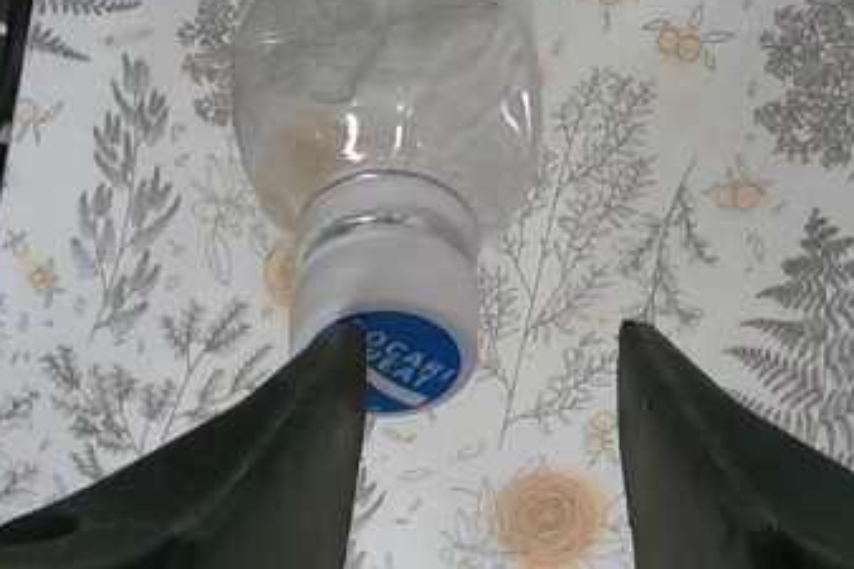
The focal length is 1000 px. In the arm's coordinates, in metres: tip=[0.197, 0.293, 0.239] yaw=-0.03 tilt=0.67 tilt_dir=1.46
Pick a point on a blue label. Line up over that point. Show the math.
Blue label: at (415, 360)
Going straight down, the gripper lands at: (487, 334)
Offset right in the picture ≈ -0.011 m
Offset up in the picture ≈ -0.004 m
Picture right, in the arm's axes = (cos(yaw), sin(yaw)) = (cos(-0.03), sin(-0.03)) = (1.000, -0.030)
Picture up, in the arm's axes = (-sin(yaw), cos(yaw)) = (0.030, 1.000)
Move = offset right × picture right + offset up × picture up = -0.011 × (1.000, -0.030) + (-0.004) × (0.030, 1.000) = (-0.011, -0.004) m
Target = tip + move = (0.197, 0.293) + (-0.011, -0.004) = (0.186, 0.289) m
Distance to move = √((-0.011)² + (-0.004)²) = 0.012 m
Lined up to begin with (within 0.02 m)? 0.012 < 0.02, so yes
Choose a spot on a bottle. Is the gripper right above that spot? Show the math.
Bottle: at (382, 56)
Going straight down, the gripper lands at: (487, 334)
Offset right in the picture ≈ -0.017 m
Offset up in the picture ≈ 0.041 m
Picture right, in the arm's axes = (cos(yaw), sin(yaw)) = (cos(-0.03), sin(-0.03)) = (1.000, -0.030)
Picture up, in the arm's axes = (-sin(yaw), cos(yaw)) = (0.030, 1.000)
Move = offset right × picture right + offset up × picture up = -0.017 × (1.000, -0.030) + 0.041 × (0.030, 1.000) = (-0.016, 0.042) m
Target = tip + move = (0.197, 0.293) + (-0.016, 0.042) = (0.181, 0.335) m
Distance to move = √((-0.016)² + 0.042²) = 0.045 m
Lined up (within 0.02 m)? 0.045 ≥ 0.02, so no
